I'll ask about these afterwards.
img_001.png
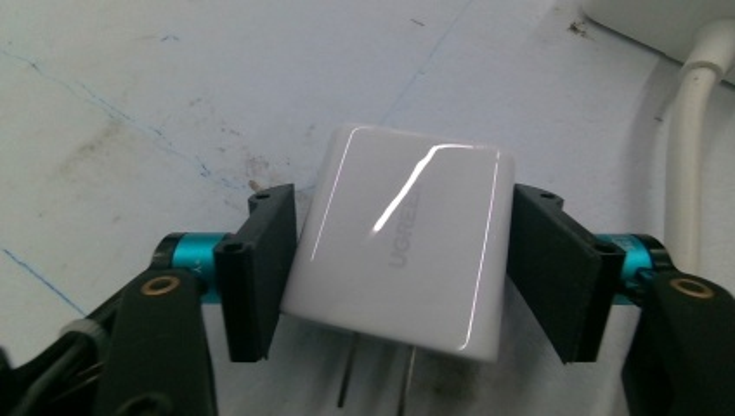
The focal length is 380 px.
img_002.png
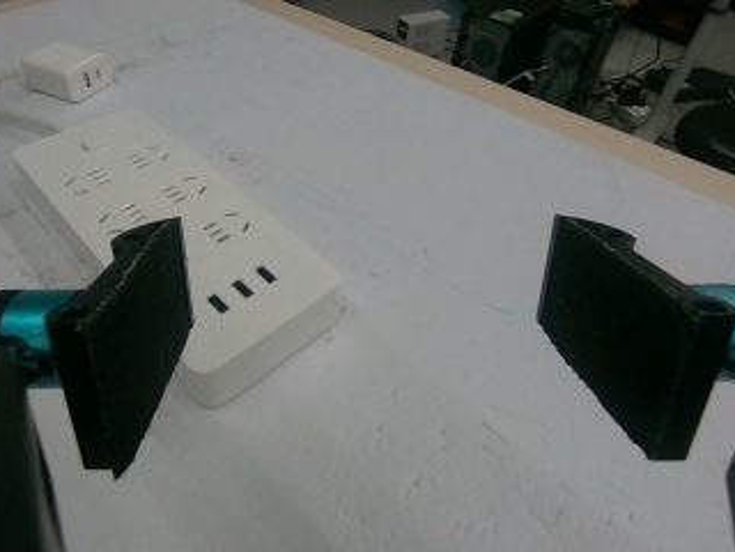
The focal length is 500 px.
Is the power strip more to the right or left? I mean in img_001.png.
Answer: Right
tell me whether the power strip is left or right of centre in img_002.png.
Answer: Left
